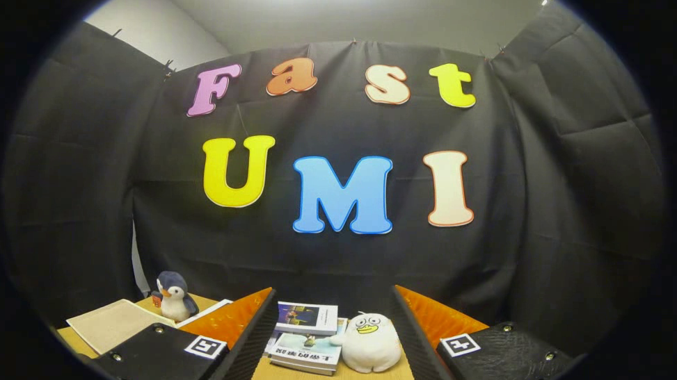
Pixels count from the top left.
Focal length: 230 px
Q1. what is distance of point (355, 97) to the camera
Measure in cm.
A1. 88.2 cm

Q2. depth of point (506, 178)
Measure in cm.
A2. 74.2 cm

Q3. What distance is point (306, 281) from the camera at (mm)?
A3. 801 mm

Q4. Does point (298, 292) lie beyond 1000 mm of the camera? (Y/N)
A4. N

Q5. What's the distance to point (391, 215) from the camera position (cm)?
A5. 79.3 cm

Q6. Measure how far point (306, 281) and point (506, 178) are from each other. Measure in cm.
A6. 92.9 cm

